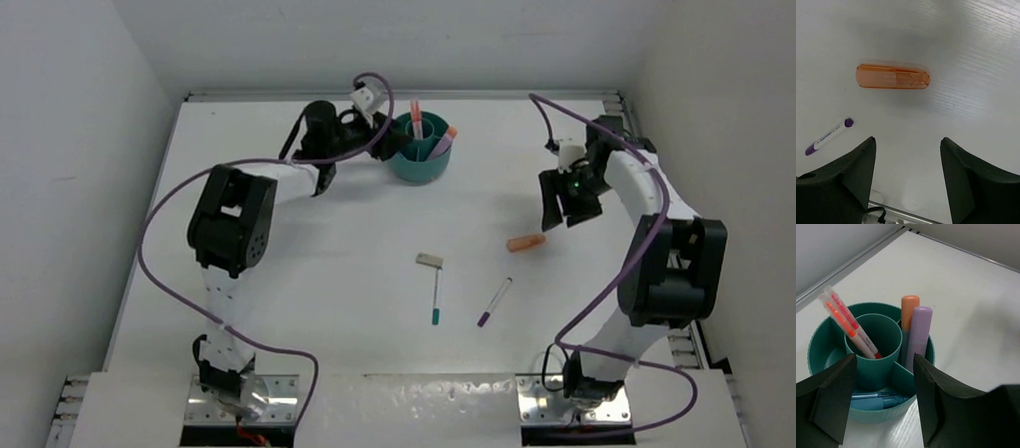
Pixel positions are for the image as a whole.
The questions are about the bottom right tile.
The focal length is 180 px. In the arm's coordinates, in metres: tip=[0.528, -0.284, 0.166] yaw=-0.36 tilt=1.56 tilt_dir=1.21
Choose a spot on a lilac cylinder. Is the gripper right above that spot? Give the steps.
Lilac cylinder: pixel (920, 324)
Where the gripper would land: (882, 403)
Gap right in the image ≈ 0.044 m
Gap up in the image ≈ 0.069 m
Image right, in the arm's axes = (cos(yaw), sin(yaw)) = (cos(-0.36), sin(-0.36)) = (0.936, -0.352)
Image up, in the arm's axes = (-sin(yaw), cos(yaw)) = (0.352, 0.936)
Move = gap right × image right + gap up × image up = 0.044 × (0.936, -0.352) + 0.069 × (0.352, 0.936) = (0.065, 0.049) m
New position = tip + move = (0.528, -0.284) + (0.065, 0.049) = (0.593, -0.235) m
Length of the move = √(0.065² + 0.049²) = 0.081 m
Lined up (within 0.02 m)? 0.081 ≥ 0.02, so no
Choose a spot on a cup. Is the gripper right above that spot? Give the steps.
Cup: pixel (817, 346)
Where the gripper would land: (882, 403)
Gap right in the image ≈ -0.084 m
Gap up in the image ≈ 0.057 m
Image right, in the arm's axes = (cos(yaw), sin(yaw)) = (cos(-0.36), sin(-0.36)) = (0.936, -0.352)
Image up, in the arm's axes = (-sin(yaw), cos(yaw)) = (0.352, 0.936)
Move = gap right × image right + gap up × image up = -0.084 × (0.936, -0.352) + 0.057 × (0.352, 0.936) = (-0.059, 0.083) m
New position = tip + move = (0.528, -0.284) + (-0.059, 0.083) = (0.469, -0.201) m
Length of the move = √((-0.059)² + 0.083²) = 0.102 m
Lined up (within 0.02 m)? 0.102 ≥ 0.02, so no
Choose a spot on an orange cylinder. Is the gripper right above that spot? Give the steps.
Orange cylinder: pixel (909, 310)
Where the gripper would land: (882, 403)
Gap right in the image ≈ 0.031 m
Gap up in the image ≈ 0.089 m
Image right, in the arm's axes = (cos(yaw), sin(yaw)) = (cos(-0.36), sin(-0.36)) = (0.936, -0.352)
Image up, in the arm's axes = (-sin(yaw), cos(yaw)) = (0.352, 0.936)
Move = gap right × image right + gap up × image up = 0.031 × (0.936, -0.352) + 0.089 × (0.352, 0.936) = (0.060, 0.072) m
New position = tip + move = (0.528, -0.284) + (0.060, 0.072) = (0.588, -0.212) m
Length of the move = √(0.060² + 0.072²) = 0.094 m
Lined up (within 0.02 m)? 0.094 ≥ 0.02, so no
